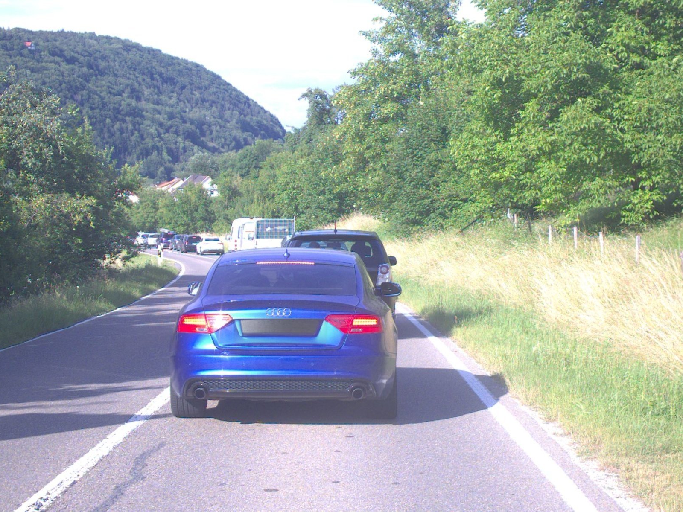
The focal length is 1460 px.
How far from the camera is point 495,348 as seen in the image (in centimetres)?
1843

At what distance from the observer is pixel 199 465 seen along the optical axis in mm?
9558

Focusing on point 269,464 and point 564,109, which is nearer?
point 269,464

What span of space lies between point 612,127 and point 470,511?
30.4 metres

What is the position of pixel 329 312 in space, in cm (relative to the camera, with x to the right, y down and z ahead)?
(-9, 42, 1090)

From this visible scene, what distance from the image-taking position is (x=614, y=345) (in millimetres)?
16730

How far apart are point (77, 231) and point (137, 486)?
28817 mm

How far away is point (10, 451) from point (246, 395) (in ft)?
5.86

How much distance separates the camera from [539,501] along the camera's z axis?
27.5 feet

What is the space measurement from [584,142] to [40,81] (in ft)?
49.3

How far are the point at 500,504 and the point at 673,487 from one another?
1102mm

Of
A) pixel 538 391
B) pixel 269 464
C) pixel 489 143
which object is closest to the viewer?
pixel 269 464

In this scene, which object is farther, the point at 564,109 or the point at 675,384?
the point at 564,109

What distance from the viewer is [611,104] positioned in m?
38.3

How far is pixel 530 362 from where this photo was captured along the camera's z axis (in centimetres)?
1573

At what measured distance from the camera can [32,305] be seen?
24797 millimetres

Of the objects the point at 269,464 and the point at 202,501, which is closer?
the point at 202,501

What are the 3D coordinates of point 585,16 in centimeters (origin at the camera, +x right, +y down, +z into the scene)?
(640, -626, 3841)

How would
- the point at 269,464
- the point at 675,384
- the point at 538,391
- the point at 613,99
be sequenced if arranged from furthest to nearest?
the point at 613,99 → the point at 538,391 → the point at 675,384 → the point at 269,464

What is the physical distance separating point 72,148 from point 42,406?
29017 millimetres

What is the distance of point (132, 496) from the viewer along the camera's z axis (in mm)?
8409

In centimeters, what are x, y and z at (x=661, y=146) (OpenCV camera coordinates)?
(820, -279, 3745)

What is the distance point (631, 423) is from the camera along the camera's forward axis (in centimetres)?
1094
